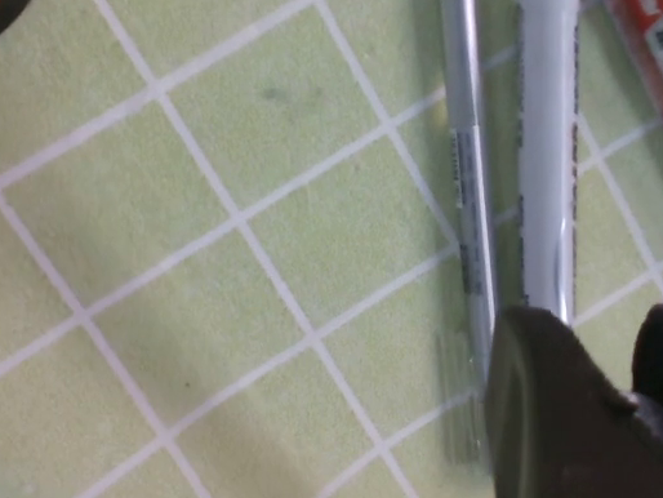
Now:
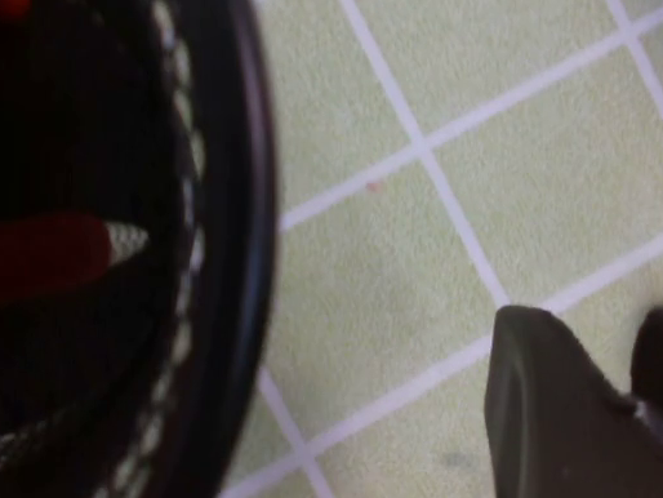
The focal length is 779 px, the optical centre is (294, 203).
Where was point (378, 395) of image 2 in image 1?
[211, 46]
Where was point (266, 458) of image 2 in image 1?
[127, 93]
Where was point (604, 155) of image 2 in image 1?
out of view
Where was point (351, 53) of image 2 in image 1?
out of view
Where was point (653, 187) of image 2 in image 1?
out of view
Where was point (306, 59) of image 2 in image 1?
out of view
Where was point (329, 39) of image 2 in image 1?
out of view
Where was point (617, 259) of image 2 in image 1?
out of view
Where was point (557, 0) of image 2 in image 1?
out of view
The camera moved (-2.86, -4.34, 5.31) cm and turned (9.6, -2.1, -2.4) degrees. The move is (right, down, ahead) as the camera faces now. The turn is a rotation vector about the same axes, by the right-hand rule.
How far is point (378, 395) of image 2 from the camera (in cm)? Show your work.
In image 1: (211, 46)
Lens distortion: small
With the camera's turn undone = (211, 46) rotated by (-9.6, 2.1, 2.4) degrees = (245, 176)
Shift in y = 176 - 395 = -219 px
Pixels from centre = 176 - 203 = -27 px
Depth = (focal length * move down - pixels from centre * move ahead) / shift = (779 * (-4.34) - (-27) * 5.31) / (-219) = (-3380.86 - (-143.37)) / (-219) = -3237.49 / (-219) = 14.8 cm
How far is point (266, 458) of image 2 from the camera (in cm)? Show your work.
In image 1: (127, 93)
Lens distortion: small
With the camera's turn undone = (127, 93) rotated by (-9.6, 2.1, 2.4) degrees = (160, 218)
Shift in y = 218 - 458 = -240 px
Pixels from centre = 218 - 203 = 15 px
Depth = (focal length * move down - pixels from centre * move ahead) / shift = (779 * (-4.34) - 15 * 5.31) / (-240) = (-3380.86 - 79.65) / (-240) = -3460.51 / (-240) = 14.4 cm
